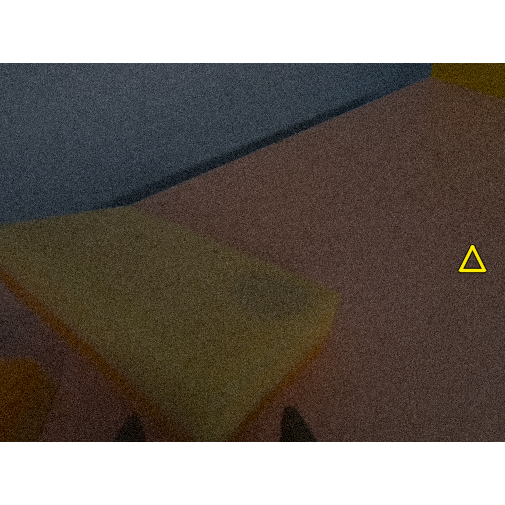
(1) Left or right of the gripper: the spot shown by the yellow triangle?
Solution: Right.
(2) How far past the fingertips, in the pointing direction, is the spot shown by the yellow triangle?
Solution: 6.4 cm.
